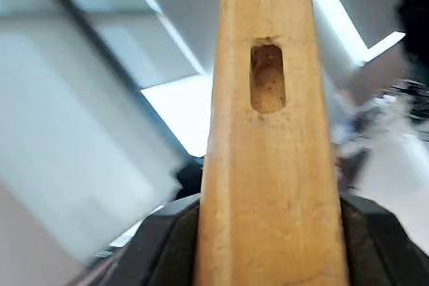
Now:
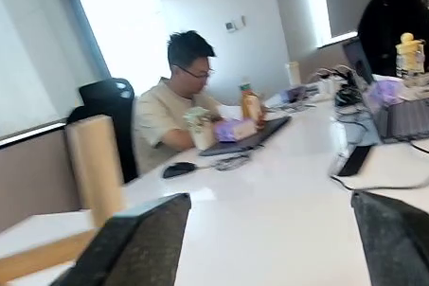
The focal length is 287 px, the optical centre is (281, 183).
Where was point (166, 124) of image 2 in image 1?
hidden
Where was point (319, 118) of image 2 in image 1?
[400, 143]
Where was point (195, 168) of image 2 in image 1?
hidden
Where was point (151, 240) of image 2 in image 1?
on the gripper
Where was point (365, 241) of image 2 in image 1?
on the gripper
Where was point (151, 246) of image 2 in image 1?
on the gripper
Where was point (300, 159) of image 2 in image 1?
[407, 197]
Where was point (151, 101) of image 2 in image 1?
hidden
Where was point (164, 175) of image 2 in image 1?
hidden
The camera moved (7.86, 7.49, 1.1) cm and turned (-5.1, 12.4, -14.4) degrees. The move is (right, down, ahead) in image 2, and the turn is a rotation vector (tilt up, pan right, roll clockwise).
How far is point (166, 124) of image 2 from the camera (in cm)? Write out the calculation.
Same point in image 1: hidden, so can't triangulate
Depth ≈ 115.3 cm
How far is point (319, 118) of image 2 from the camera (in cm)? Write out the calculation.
Same point in image 1: (400, 143)
Lens distortion: small
Corrected for the turn = (400, 143) rotated by (5.1, -12.4, 14.4) degrees = (343, 142)
Disparity in x = 343 - 319 = 24 px
Pixels from centre = 343 - 281 = 62 px
Depth = (focal length × move right - pixels from centre × move ahead) / disparity = (287 × 7.86 - 62 × 1.1) / 24 = (2255.82 - 68.2) / 24 = 2187.62 / 24 = 91.2 cm
